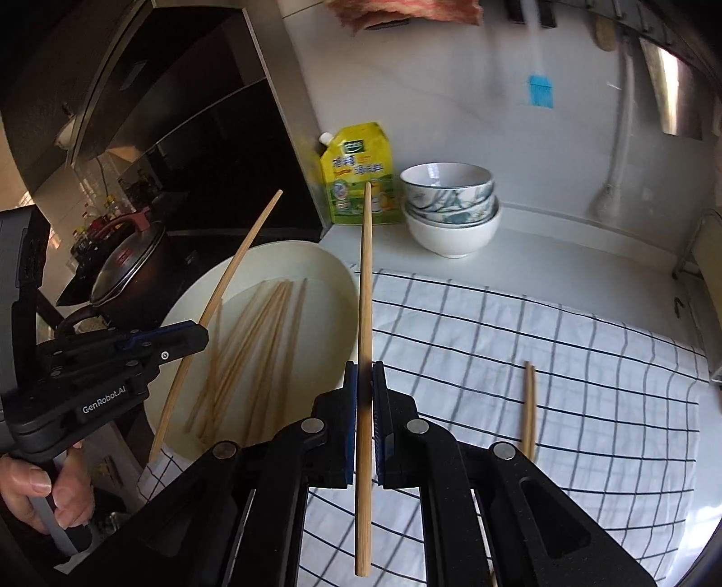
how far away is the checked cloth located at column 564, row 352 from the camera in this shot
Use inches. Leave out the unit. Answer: 9.8
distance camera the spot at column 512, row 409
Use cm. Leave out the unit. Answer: 23.3
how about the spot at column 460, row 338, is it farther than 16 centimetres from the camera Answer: yep
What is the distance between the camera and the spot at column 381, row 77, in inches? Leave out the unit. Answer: 11.7
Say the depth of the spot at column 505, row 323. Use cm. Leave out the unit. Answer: 28.6
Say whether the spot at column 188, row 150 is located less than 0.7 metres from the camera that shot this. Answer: yep
